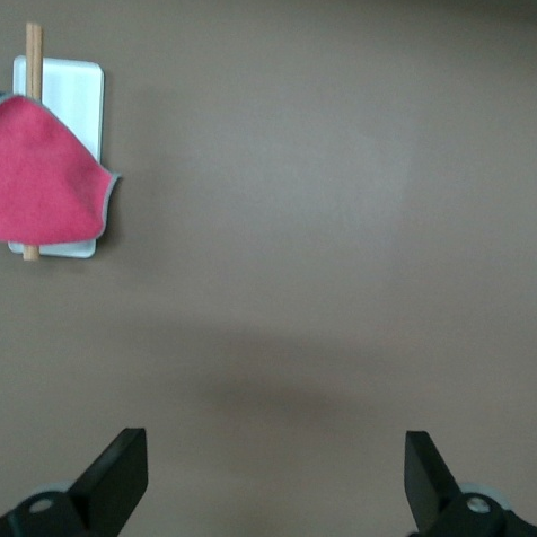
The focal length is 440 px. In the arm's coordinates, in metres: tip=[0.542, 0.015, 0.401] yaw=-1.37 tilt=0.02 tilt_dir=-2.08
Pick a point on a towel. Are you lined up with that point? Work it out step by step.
Towel: pixel (25, 182)
Where the gripper would land: (293, 287)
Offset right in the image ≈ -0.268 m
Offset up in the image ≈ 0.129 m
Image right, in the arm's axes = (cos(yaw), sin(yaw)) = (cos(-1.37), sin(-1.37)) = (0.199, -0.980)
Image up, in the arm's axes = (-sin(yaw), cos(yaw)) = (0.980, 0.199)
Move = offset right * image right + offset up * image up = -0.268 * (0.199, -0.980) + 0.129 * (0.980, 0.199) = (0.073, 0.288) m
New position = tip + move = (0.542, 0.015) + (0.073, 0.288) = (0.615, 0.303) m
Length of the move = sqrt(0.073^2 + 0.288^2) = 0.297 m
Lined up (within 0.02 m)? 0.297 >= 0.02, so no
